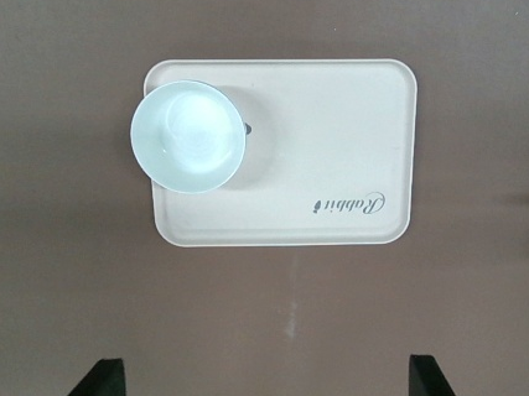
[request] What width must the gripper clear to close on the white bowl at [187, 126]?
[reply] approx. 4.7in
